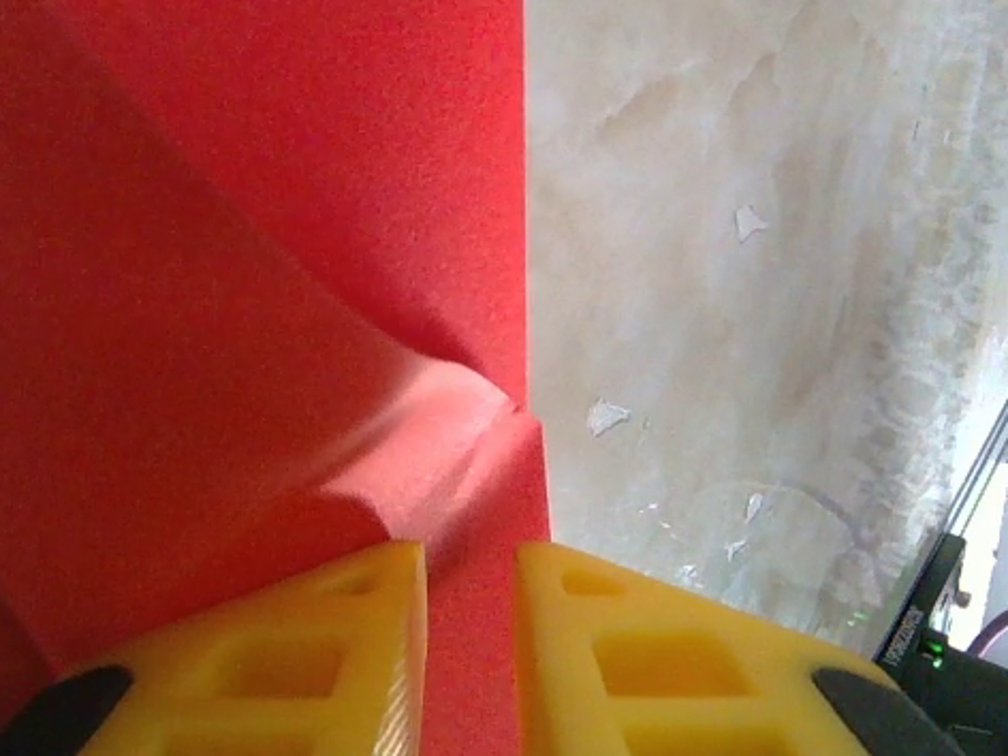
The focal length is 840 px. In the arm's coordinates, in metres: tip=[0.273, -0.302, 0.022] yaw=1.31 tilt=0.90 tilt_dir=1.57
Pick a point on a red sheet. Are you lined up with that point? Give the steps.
Red sheet: at (129, 423)
Going straight down, the gripper lands at: (431, 565)
Error right in the picture ≈ -0.034 m
Error up in the picture ≈ 0.029 m
Picture right, in the arm's axes = (cos(yaw), sin(yaw)) = (cos(1.31), sin(1.31)) = (0.258, 0.966)
Picture up, in the arm's axes = (-sin(yaw), cos(yaw)) = (-0.966, 0.258)
Move = error right × picture right + error up × picture up = -0.034 × (0.258, 0.966) + 0.029 × (-0.966, 0.258) = (-0.037, -0.025) m
Goal = tip + move = (0.273, -0.302) + (-0.037, -0.025) = (0.236, -0.327) m
Distance to move = √((-0.037)² + (-0.025)²) = 0.045 m
Lined up (within 0.02 m)? 0.045 ≥ 0.02, so no
